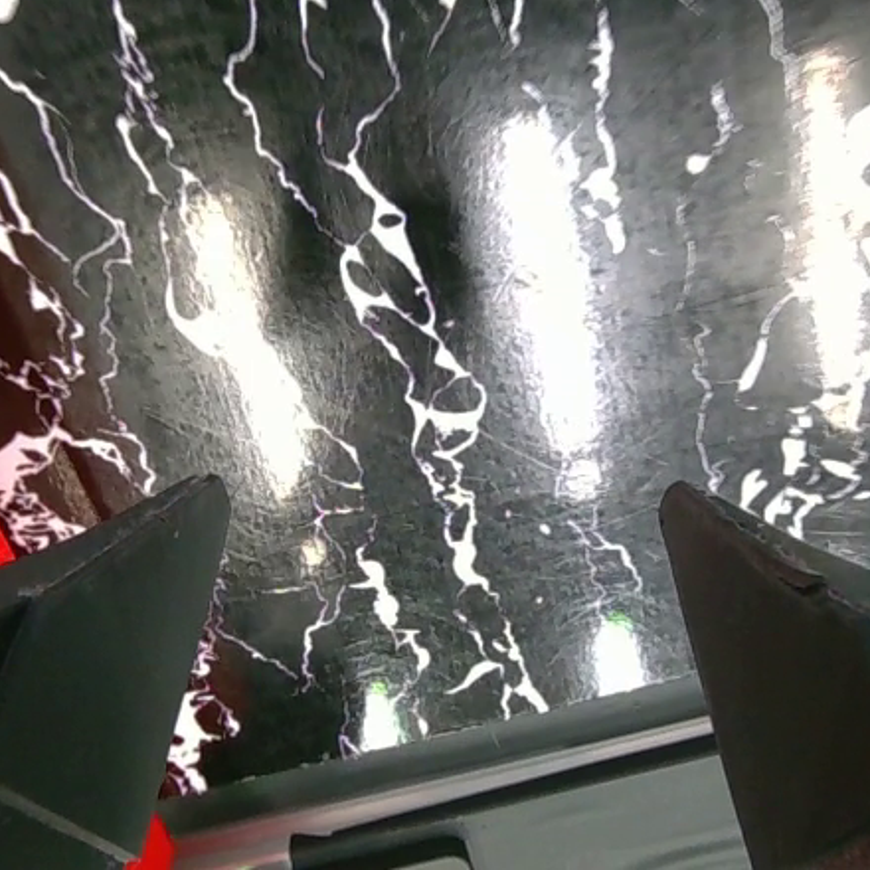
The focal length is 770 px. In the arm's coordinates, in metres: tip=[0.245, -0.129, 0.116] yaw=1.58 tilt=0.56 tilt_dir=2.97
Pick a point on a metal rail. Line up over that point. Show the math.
Metal rail: pixel (609, 752)
Spot straight below the gripper: (411, 357)
Gap right in the image ≈ 0.081 m
Gap up in the image ≈ -0.173 m
Image right, in the arm's axes = (cos(yaw), sin(yaw)) = (cos(1.58), sin(1.58)) = (-0.009, 1.000)
Image up, in the arm's axes = (-sin(yaw), cos(yaw)) = (-1.000, -0.009)
Move = gap right × image right + gap up × image up = 0.081 × (-0.009, 1.000) + (-0.173) × (-1.000, -0.009) = (0.172, 0.083) m
Target = tip + move = (0.245, -0.129) + (0.172, 0.083) = (0.417, -0.046) m
Length of the move = √(0.172² + 0.083²) = 0.191 m
Already lined up (within 0.02 m)? 0.191 ≥ 0.02, so no
